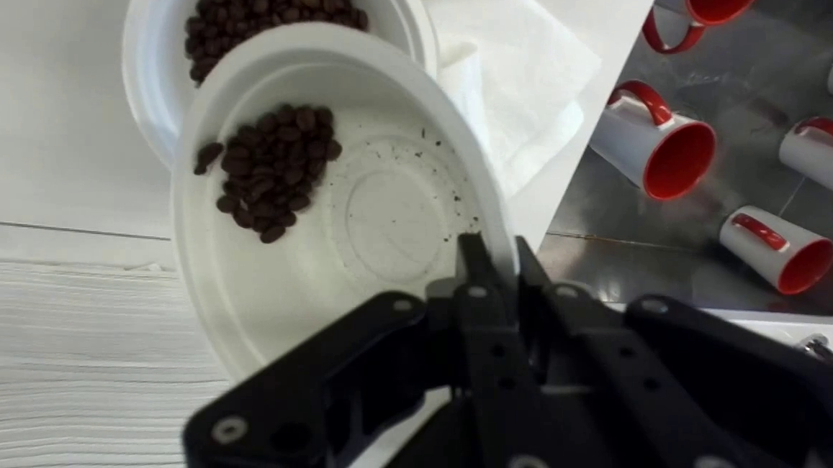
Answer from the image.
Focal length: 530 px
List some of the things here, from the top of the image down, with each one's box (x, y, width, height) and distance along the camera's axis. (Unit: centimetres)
- white and red mug: [590, 81, 126, 120], 57.9 cm
- coffee bean: [296, 107, 21, 26], 20.0 cm
- coffee bean: [278, 126, 23, 16], 20.2 cm
- coffee bean: [307, 141, 19, 18], 20.4 cm
- coffee bean: [194, 142, 30, 33], 20.3 cm
- coffee bean: [221, 157, 31, 19], 20.5 cm
- coffee bean: [233, 207, 22, 22], 21.4 cm

